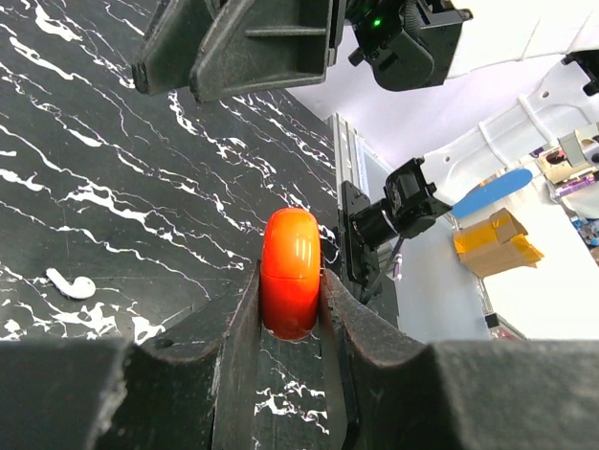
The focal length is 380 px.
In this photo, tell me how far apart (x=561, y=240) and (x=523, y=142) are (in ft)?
7.58

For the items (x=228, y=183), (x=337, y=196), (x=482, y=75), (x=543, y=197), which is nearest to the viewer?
(x=228, y=183)

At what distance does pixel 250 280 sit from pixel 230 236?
275 mm

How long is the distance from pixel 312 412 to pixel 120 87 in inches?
14.93

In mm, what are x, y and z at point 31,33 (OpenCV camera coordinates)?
(-243, -174, 335)

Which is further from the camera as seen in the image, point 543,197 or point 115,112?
point 543,197

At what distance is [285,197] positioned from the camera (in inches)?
19.87

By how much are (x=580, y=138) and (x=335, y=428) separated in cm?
95.8

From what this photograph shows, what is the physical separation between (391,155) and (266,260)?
0.78 metres

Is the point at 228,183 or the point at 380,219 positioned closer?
the point at 228,183

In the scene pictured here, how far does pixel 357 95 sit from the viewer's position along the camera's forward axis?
0.73m

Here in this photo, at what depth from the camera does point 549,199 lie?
8.128 ft

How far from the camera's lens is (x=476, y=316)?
81.9 cm

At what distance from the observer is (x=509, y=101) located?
74.6cm

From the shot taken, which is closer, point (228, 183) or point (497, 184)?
point (228, 183)

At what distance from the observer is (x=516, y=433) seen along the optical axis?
0.094 ft

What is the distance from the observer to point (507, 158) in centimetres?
44.4

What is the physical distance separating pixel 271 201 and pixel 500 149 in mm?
280

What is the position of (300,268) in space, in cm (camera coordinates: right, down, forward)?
(0.0, 1.4, 12.1)

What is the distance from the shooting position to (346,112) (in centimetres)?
76.0

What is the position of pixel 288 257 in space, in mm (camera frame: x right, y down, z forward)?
(-4, 10, 121)

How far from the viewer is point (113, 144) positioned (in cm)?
34.3

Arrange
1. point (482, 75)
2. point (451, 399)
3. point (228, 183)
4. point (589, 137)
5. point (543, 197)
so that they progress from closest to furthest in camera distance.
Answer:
point (451, 399)
point (228, 183)
point (482, 75)
point (589, 137)
point (543, 197)
